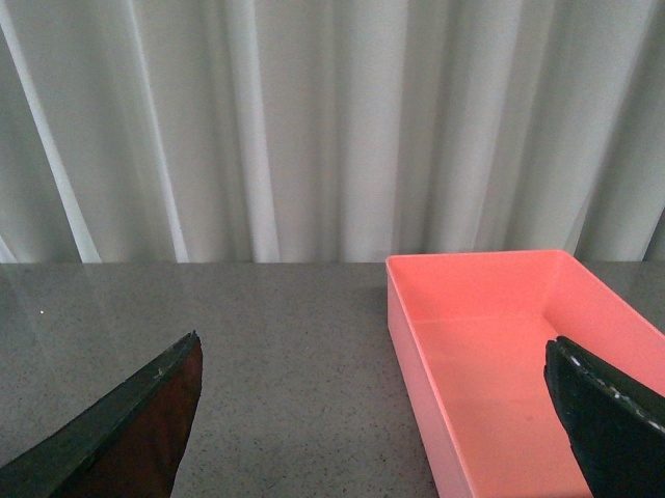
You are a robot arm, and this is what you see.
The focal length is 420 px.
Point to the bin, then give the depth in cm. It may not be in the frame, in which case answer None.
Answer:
x=499, y=363, 50 cm
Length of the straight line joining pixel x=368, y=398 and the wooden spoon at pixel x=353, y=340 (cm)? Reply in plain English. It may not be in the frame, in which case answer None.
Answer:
None
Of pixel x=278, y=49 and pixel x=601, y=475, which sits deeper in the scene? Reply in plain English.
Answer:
Pixel x=278, y=49, by depth.
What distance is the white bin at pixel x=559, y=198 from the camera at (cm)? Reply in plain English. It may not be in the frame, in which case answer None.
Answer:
None
